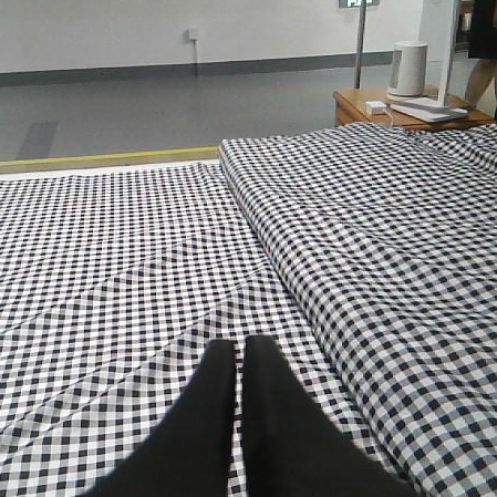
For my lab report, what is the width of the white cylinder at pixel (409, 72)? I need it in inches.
4.5 inches
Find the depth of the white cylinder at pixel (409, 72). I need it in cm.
194.6 centimeters
